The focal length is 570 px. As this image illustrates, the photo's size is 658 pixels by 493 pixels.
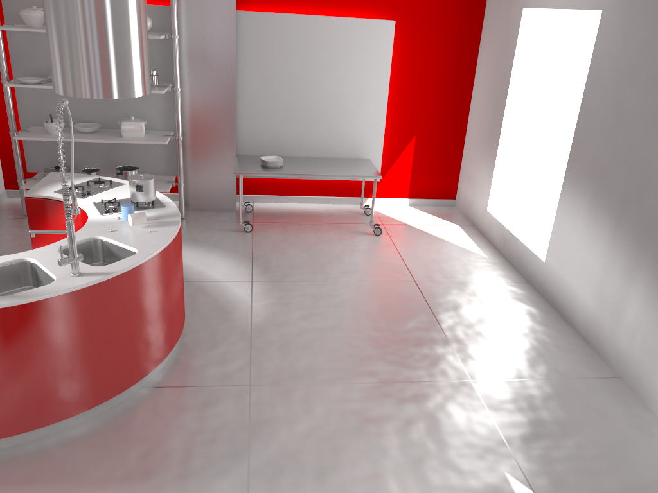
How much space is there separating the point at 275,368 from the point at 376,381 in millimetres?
691

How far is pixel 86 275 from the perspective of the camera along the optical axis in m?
3.09

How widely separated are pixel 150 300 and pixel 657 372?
325 cm

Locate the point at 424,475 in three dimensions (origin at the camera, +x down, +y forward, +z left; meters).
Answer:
(1.24, 3.08, -0.52)

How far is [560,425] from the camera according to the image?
353 cm

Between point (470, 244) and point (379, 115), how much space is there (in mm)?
1801

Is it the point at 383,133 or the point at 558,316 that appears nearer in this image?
the point at 558,316

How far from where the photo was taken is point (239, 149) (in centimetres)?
651

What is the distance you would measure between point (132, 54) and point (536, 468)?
11.7 feet

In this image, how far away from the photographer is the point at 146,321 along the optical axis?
347 cm

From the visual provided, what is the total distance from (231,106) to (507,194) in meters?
3.22

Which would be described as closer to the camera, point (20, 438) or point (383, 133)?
point (20, 438)

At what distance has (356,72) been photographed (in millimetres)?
6324

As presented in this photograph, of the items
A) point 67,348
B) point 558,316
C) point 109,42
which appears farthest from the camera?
point 558,316

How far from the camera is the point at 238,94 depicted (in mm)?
6268

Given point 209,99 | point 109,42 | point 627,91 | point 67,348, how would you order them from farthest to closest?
1. point 209,99
2. point 627,91
3. point 109,42
4. point 67,348

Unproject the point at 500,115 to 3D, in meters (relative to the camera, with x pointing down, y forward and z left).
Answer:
(-1.40, 6.08, -1.83)

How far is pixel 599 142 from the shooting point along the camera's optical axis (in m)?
4.33

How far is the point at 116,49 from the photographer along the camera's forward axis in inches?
145

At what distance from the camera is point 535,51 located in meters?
5.76

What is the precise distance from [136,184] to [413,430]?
2509 mm

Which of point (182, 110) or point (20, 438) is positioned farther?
point (182, 110)

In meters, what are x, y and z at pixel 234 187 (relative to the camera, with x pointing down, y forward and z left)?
(-0.69, 6.61, 1.09)
